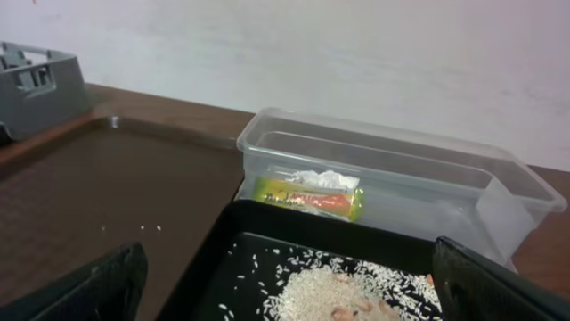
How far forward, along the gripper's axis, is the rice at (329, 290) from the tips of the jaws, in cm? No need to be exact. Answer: 12 centimetres
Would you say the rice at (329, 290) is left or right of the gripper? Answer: Right
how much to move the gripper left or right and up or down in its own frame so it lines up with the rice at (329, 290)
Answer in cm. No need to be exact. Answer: 4 centimetres right, 15 centimetres down
